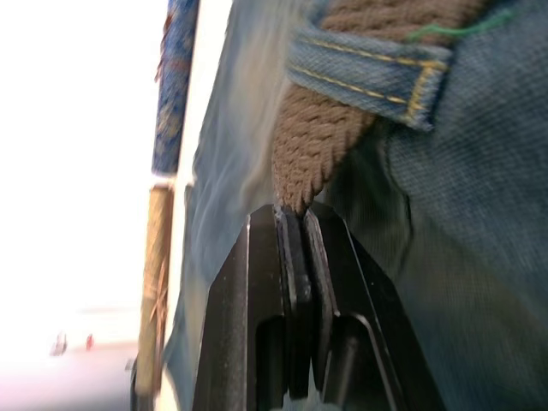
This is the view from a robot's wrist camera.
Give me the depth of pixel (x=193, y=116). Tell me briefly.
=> The depth of pixel (x=193, y=116) is 0.552 m.
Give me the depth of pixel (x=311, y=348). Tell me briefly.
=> The depth of pixel (x=311, y=348) is 0.064 m.
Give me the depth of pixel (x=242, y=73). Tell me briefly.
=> The depth of pixel (x=242, y=73) is 0.290 m.
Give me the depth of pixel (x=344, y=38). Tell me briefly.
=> The depth of pixel (x=344, y=38) is 0.071 m.
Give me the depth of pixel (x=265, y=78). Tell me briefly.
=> The depth of pixel (x=265, y=78) is 0.246 m.
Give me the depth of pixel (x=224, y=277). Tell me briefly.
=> The depth of pixel (x=224, y=277) is 0.066 m.
